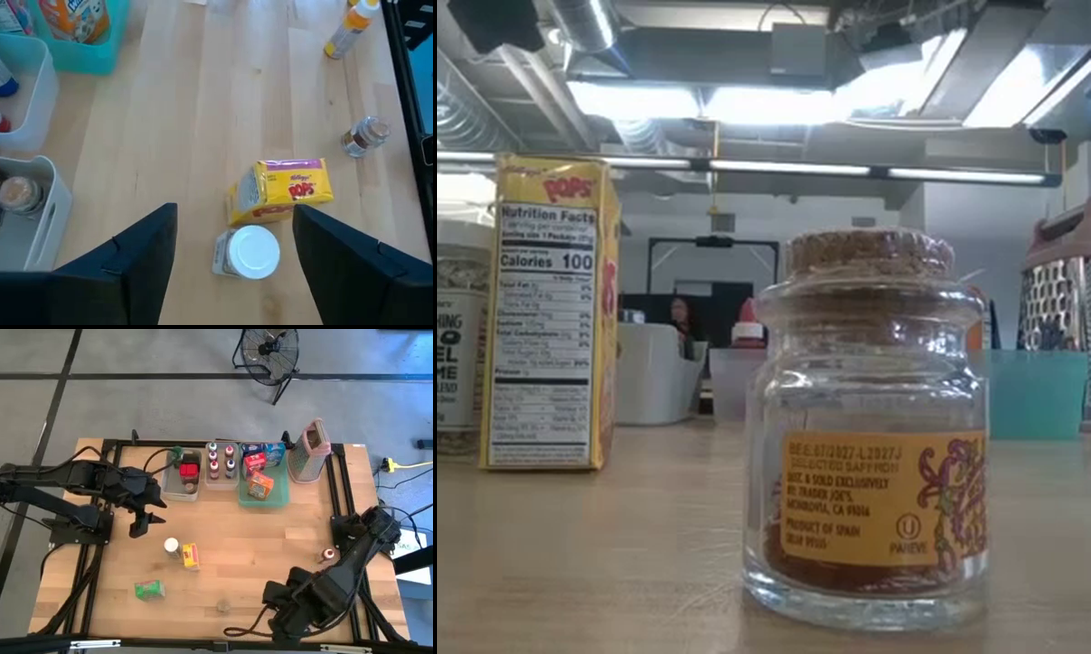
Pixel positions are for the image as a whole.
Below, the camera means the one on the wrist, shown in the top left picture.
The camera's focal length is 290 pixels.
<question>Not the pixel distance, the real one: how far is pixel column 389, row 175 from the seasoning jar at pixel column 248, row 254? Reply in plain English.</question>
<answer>roughly 29.4 centimetres</answer>
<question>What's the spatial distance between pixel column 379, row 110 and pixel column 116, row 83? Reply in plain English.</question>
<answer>About 40.4 centimetres apart.</answer>
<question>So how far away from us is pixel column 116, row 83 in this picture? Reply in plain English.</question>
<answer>Estimated at 40.7 centimetres.</answer>
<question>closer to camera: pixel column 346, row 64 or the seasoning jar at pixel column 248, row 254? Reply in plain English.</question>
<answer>It looks like the seasoning jar at pixel column 248, row 254 is nearer.</answer>
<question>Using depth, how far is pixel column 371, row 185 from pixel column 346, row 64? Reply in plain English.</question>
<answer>~20.9 centimetres</answer>
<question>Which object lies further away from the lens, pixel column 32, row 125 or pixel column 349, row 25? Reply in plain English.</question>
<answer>Pixel column 349, row 25 is the farther one.</answer>
